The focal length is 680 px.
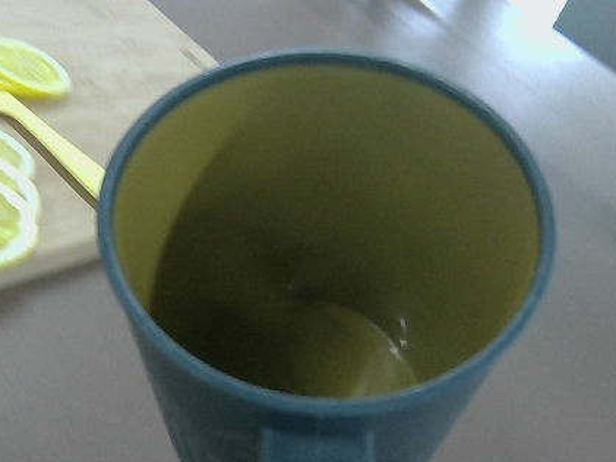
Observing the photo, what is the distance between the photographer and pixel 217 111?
5.51 inches

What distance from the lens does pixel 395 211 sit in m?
0.16

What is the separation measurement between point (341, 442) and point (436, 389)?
16mm

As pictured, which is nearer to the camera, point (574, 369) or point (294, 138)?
point (294, 138)

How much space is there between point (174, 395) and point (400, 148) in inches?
2.88

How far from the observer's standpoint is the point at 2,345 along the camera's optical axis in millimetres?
299

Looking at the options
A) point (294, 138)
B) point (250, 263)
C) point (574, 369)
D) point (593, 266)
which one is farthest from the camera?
point (593, 266)

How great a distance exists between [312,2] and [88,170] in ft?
1.76

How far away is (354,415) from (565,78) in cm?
110.5

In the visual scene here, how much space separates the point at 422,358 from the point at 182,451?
65mm

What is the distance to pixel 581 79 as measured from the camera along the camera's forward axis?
113.1 centimetres

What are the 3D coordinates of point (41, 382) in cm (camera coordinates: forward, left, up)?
(29.5, 12.0, -6.8)

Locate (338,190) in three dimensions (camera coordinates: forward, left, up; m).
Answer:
(0.162, -0.007, 0.009)

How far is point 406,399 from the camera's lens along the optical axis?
0.10m

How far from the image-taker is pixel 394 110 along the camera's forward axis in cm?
14.5

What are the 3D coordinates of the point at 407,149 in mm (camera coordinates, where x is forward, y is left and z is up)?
(149, -21, 17)

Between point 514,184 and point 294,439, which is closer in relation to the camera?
point 294,439

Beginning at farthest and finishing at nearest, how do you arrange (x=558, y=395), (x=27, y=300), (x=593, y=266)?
(x=593, y=266), (x=558, y=395), (x=27, y=300)

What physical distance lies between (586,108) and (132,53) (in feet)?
2.37

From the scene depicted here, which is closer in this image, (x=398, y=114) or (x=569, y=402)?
(x=398, y=114)

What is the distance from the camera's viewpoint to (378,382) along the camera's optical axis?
170 millimetres

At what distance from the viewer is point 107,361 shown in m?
0.32

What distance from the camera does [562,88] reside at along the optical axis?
1042mm
